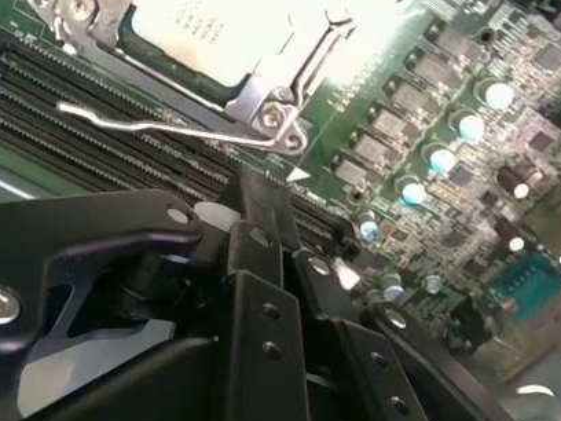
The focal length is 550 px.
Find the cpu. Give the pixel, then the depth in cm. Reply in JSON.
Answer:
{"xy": [216, 2], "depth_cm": 16.3}

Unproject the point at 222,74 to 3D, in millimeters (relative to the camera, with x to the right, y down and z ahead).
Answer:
(-19, -43, 175)

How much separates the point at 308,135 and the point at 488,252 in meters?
0.089

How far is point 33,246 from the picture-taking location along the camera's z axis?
8.0 cm

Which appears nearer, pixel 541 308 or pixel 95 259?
pixel 95 259

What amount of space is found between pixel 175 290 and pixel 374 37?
0.368ft

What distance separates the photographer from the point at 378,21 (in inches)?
6.97

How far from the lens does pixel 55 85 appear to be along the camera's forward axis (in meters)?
0.178

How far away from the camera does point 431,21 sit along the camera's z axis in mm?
179

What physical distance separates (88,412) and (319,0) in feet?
0.461

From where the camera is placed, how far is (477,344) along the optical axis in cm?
21.7

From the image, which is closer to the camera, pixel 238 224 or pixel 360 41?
pixel 238 224

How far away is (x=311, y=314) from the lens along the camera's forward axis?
0.109 m

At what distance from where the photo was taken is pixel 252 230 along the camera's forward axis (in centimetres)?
12.5

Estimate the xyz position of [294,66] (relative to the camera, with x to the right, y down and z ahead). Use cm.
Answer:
(0.4, -4.6, 17.7)

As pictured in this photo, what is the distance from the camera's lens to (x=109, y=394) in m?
0.068

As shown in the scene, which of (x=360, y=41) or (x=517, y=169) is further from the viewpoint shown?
(x=517, y=169)

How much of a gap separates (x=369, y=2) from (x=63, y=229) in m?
0.125
